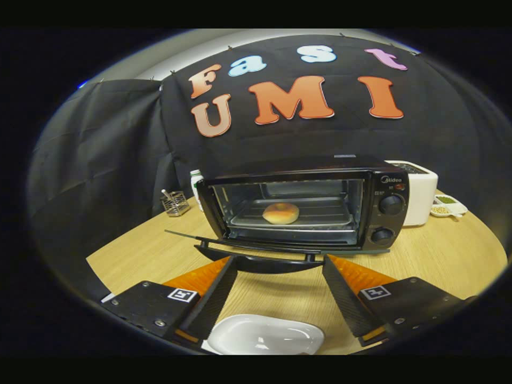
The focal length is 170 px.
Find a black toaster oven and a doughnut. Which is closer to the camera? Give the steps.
Black toaster oven: pixel (351, 230), depth ≈ 27.4 cm
Doughnut: pixel (280, 214), depth ≈ 32.8 cm
Comparison: 27.4 < 32.8
Answer: black toaster oven
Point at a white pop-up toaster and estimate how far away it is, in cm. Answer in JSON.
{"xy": [422, 177], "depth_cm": 27.8}
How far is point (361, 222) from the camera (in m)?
0.248
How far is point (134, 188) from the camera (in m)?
0.796
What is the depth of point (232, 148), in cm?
84.3
